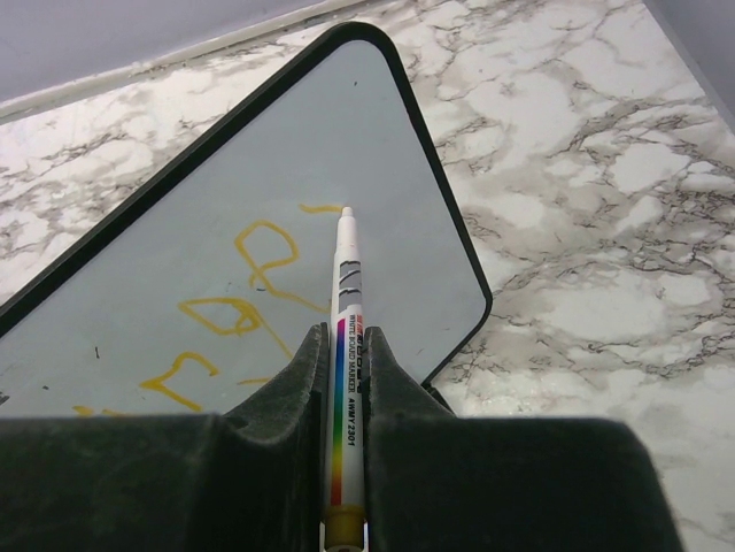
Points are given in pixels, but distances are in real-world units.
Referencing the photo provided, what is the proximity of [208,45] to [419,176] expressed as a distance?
1.411 ft

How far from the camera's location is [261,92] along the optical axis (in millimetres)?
147

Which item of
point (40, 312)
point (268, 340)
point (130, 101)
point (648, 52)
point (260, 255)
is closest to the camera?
point (40, 312)

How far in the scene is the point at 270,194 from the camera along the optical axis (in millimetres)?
164

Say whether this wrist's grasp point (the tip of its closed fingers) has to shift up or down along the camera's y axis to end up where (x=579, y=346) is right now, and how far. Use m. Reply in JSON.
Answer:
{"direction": "down", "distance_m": 0.026}

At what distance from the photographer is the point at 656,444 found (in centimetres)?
27.3

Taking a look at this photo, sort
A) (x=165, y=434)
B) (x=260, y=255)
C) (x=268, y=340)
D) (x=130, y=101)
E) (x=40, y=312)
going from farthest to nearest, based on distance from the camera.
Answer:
(x=130, y=101) > (x=268, y=340) > (x=260, y=255) > (x=40, y=312) > (x=165, y=434)

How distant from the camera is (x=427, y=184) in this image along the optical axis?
0.202m

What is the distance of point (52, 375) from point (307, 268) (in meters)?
0.098

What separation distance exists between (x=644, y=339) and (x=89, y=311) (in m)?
0.315

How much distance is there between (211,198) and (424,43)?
1.211 ft

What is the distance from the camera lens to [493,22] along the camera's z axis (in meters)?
0.434

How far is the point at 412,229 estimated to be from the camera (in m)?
0.212

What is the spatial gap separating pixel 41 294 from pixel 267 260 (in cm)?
7.4

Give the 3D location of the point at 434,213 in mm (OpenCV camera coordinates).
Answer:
(30, -31, 214)

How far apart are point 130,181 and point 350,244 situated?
368 millimetres

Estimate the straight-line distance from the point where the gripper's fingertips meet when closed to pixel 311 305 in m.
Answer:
0.057

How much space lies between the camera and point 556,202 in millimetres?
347

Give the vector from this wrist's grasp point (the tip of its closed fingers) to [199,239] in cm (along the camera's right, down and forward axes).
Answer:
(-5.5, -3.3, 0.9)

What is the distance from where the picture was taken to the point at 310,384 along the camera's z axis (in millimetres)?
98

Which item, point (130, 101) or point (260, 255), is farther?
point (130, 101)

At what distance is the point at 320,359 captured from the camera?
0.116 m

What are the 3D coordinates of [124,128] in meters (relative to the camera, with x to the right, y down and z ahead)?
(-0.263, -0.161, 0.475)

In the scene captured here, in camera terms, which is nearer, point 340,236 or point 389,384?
point 389,384

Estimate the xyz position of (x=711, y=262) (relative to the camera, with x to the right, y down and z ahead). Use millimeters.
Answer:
(235, -12, 308)

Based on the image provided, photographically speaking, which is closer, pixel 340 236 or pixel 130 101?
pixel 340 236

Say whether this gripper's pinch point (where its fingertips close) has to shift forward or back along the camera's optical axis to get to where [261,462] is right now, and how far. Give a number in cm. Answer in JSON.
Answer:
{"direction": "back", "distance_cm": 10.1}
